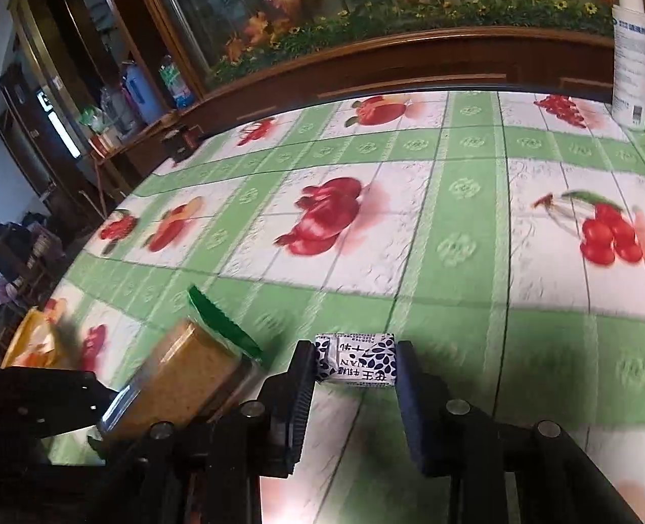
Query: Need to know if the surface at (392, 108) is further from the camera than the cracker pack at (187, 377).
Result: Yep.
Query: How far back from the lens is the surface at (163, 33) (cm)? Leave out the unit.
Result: 97.3
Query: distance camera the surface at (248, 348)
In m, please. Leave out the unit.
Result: 0.155
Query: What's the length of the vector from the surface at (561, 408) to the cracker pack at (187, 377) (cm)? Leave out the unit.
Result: 16.6
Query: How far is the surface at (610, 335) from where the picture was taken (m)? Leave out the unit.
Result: 0.098
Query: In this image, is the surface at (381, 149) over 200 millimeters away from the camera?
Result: Yep.
